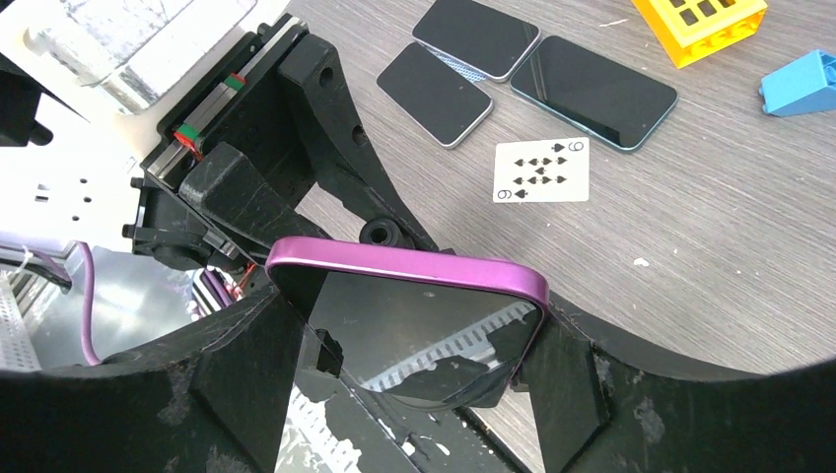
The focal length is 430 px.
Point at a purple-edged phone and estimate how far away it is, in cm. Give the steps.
Location: (431, 315)
Endpoints: (304, 315), (530, 343)
Apparent span = √((530 - 304)² + (343 - 315)²) = 228 px
Real span ≈ 6.5 cm
Depth = focal length × real span / apparent span = 430 × 6.5 / 228 = 12.3 cm
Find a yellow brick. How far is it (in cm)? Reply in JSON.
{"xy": [695, 32], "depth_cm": 35.3}
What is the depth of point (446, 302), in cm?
10.7
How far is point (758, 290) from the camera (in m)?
0.318
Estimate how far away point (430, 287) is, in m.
0.103
